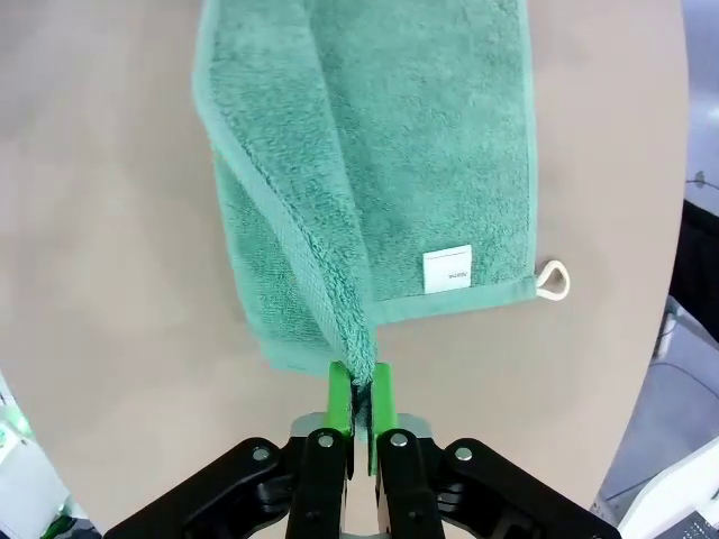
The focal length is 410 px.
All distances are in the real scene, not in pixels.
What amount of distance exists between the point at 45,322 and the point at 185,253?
131 mm

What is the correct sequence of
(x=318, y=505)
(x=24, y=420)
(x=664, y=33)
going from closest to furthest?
(x=318, y=505)
(x=664, y=33)
(x=24, y=420)

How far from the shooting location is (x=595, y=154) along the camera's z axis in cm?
24.6

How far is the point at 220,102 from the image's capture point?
14.4 cm

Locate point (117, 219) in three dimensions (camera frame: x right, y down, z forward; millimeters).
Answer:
(-149, -36, 215)

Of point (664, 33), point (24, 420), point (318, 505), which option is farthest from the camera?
point (24, 420)

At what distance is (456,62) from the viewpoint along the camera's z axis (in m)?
0.212

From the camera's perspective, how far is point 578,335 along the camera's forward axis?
300mm

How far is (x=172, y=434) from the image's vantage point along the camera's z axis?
277mm

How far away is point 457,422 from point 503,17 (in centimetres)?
30.0

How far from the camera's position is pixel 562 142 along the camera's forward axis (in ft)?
0.786

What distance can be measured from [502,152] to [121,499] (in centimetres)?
43.5

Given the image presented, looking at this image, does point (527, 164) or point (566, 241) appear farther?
point (566, 241)

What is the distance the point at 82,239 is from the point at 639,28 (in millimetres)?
428

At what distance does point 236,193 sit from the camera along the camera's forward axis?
21.6 cm

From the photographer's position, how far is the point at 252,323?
24.7 centimetres

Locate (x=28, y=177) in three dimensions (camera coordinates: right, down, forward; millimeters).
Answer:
(-216, -66, 193)

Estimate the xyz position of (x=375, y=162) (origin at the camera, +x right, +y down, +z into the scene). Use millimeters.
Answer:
(8, -67, 228)

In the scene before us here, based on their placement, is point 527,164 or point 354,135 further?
point 527,164

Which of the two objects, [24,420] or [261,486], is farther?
[24,420]

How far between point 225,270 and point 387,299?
10.3 cm

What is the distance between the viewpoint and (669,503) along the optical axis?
0.513 metres

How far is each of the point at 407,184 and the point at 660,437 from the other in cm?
255.3
